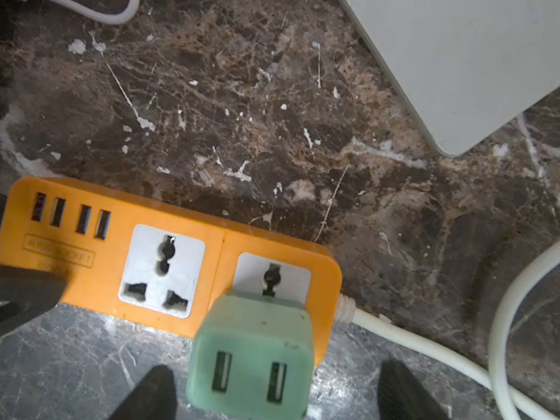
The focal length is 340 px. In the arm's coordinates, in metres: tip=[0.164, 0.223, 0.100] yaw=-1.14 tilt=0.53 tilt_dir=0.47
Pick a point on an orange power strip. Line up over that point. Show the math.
Orange power strip: pixel (217, 264)
Spot straight below the gripper: (281, 354)
Error right in the picture ≈ -0.029 m
Error up in the picture ≈ 0.021 m
Picture right, in the arm's axes = (cos(yaw), sin(yaw)) = (cos(-1.14), sin(-1.14)) = (0.418, -0.909)
Picture up, in the arm's axes = (-sin(yaw), cos(yaw)) = (0.909, 0.418)
Move = error right · picture right + error up · picture up = -0.029 · (0.418, -0.909) + 0.021 · (0.909, 0.418) = (0.007, 0.035) m
Goal = tip + move = (0.164, 0.223) + (0.007, 0.035) = (0.171, 0.258) m
Distance to move = √(0.007² + 0.035²) = 0.036 m
Lined up before the move (within 0.02 m)? 0.036 ≥ 0.02, so no
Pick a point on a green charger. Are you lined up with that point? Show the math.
Green charger: pixel (253, 364)
Spot straight below the gripper: (281, 354)
Error right in the picture ≈ -0.008 m
Error up in the picture ≈ -0.004 m
Picture right, in the arm's axes = (cos(yaw), sin(yaw)) = (cos(-1.14), sin(-1.14)) = (0.418, -0.909)
Picture up, in the arm's axes = (-sin(yaw), cos(yaw)) = (0.909, 0.418)
Move = error right · picture right + error up · picture up = -0.008 · (0.418, -0.909) + (-0.004) · (0.909, 0.418) = (-0.007, 0.006) m
Goal = tip + move = (0.164, 0.223) + (-0.007, 0.006) = (0.157, 0.229) m
Distance to move = √((-0.007)² + 0.006²) = 0.009 m
Lined up (within 0.02 m)? 0.009 < 0.02, so yes
